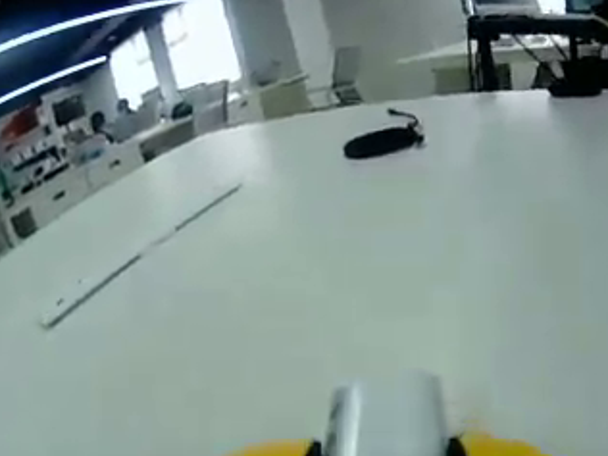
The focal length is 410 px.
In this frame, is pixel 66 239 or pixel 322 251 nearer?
pixel 322 251

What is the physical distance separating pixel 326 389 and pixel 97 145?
3049mm

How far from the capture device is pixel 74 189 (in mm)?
2059

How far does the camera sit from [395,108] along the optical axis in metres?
0.717

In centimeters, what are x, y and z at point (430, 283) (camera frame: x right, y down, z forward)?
(6.9, 3.1, 21.5)

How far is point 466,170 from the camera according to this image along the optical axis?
35.2 cm

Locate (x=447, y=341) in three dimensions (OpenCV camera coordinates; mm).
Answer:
(64, 52, 171)

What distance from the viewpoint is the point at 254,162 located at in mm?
622

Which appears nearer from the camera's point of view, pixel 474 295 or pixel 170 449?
pixel 170 449

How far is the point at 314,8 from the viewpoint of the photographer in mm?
4187

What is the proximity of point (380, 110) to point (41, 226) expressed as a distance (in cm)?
194.3

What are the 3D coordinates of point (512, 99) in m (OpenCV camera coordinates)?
(0.337, -0.221, 0.586)

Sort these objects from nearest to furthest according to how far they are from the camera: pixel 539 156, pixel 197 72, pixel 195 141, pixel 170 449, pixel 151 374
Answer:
pixel 170 449 < pixel 151 374 < pixel 539 156 < pixel 195 141 < pixel 197 72

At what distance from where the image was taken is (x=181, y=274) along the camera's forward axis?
33.1cm

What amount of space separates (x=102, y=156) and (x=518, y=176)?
247.1 centimetres

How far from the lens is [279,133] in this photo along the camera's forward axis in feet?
2.647

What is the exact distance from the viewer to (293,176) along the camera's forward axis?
49.0 cm

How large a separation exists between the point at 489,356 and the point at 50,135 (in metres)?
6.887

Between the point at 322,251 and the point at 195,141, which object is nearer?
the point at 322,251

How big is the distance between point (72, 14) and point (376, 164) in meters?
5.575

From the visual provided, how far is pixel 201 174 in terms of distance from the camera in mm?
672

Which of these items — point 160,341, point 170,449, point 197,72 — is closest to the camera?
point 170,449

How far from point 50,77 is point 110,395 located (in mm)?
7376
